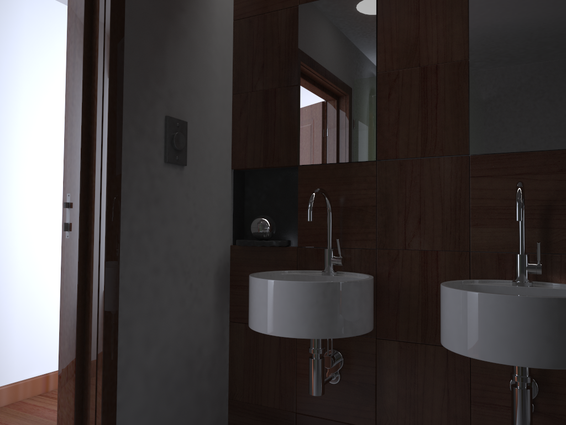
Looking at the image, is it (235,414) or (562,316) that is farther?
(235,414)

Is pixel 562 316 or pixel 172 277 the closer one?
pixel 562 316

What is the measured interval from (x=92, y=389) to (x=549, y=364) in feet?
4.08

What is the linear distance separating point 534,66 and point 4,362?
301cm

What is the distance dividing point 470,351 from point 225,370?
1.09 meters

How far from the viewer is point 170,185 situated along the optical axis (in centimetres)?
173

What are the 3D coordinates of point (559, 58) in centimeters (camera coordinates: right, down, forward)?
(85, -47, 150)

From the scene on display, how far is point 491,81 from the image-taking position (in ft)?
5.22

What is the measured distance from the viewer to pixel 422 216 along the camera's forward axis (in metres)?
1.68

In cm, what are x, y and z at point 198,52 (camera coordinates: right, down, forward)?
(-32, -61, 188)

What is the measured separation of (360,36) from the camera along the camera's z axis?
1.81 meters

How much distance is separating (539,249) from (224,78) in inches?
52.4

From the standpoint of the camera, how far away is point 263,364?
6.42ft

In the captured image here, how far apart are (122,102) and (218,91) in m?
0.54

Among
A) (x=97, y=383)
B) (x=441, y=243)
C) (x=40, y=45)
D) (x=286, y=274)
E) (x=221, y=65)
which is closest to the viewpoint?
(x=97, y=383)

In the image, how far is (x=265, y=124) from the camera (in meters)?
1.99

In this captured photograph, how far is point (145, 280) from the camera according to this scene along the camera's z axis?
162 cm

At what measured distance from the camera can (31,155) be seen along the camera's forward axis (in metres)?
2.98

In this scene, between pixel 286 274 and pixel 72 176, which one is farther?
pixel 286 274

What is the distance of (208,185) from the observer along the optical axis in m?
1.92

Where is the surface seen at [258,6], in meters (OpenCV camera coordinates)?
(-0.10, -0.85, 2.03)

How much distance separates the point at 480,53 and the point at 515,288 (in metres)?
0.76

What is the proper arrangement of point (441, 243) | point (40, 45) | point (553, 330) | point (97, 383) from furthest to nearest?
1. point (40, 45)
2. point (441, 243)
3. point (97, 383)
4. point (553, 330)
